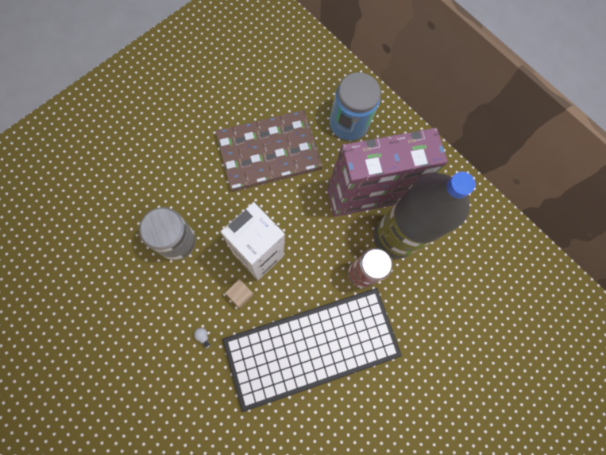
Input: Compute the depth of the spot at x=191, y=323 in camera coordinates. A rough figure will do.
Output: 30 in
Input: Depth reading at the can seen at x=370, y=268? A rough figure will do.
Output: 26 in
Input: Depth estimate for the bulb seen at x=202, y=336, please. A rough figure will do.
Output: 29 in
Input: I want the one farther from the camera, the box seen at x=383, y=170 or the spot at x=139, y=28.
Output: the spot at x=139, y=28
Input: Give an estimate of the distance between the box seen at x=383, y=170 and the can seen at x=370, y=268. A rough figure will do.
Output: 6 in
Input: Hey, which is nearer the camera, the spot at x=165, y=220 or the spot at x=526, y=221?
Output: the spot at x=165, y=220
